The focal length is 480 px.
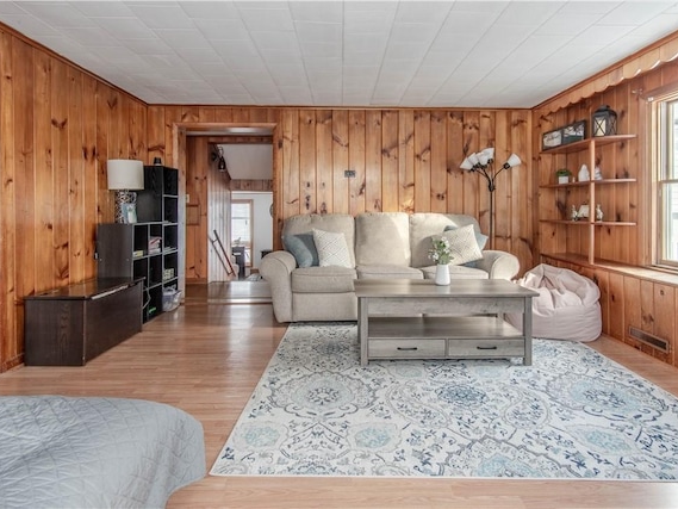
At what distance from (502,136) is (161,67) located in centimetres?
373

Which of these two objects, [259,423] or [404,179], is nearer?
[259,423]

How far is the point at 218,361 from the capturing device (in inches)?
134

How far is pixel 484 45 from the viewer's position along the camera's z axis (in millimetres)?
3501

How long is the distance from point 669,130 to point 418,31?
2200 millimetres

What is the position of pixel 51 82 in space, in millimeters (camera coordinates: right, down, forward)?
(-2192, -1311, 3731)

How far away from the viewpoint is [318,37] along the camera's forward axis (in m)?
3.37

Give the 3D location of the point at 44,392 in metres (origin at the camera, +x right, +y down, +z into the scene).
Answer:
(-1.72, 0.81, 2.85)

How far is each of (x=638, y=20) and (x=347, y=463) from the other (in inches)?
125

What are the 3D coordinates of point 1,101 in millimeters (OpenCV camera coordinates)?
(-2209, -1000, 3208)

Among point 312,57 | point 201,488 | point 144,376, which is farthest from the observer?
point 312,57

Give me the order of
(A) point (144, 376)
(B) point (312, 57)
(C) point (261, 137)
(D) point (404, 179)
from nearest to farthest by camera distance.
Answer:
(A) point (144, 376) < (B) point (312, 57) < (D) point (404, 179) < (C) point (261, 137)

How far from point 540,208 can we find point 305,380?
12.6 ft

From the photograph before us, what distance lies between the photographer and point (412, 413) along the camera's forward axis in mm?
2477

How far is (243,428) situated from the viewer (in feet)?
7.59

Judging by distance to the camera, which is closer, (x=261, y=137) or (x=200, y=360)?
(x=200, y=360)

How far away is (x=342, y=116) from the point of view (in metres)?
5.57

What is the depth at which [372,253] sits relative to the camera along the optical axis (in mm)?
5171

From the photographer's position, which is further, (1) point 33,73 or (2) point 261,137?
(2) point 261,137

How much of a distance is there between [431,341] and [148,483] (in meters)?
2.21

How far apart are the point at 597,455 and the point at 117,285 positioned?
136 inches

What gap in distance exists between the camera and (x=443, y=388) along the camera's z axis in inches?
112

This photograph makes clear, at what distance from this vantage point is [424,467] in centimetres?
194
